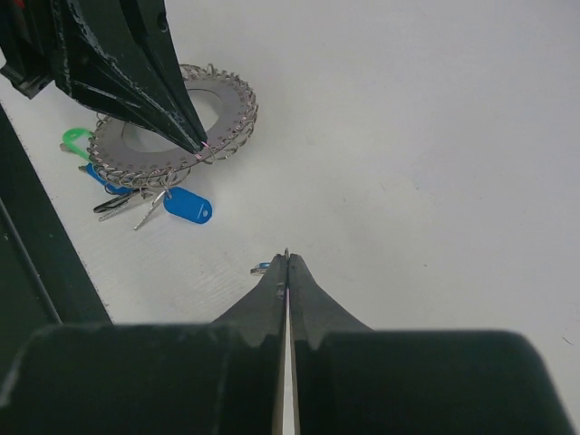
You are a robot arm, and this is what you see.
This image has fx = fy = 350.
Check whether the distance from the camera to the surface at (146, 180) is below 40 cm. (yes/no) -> Yes
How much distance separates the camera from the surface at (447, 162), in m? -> 0.369 m
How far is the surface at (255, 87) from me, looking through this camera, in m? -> 0.352 m
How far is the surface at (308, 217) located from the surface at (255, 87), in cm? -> 14.2 cm
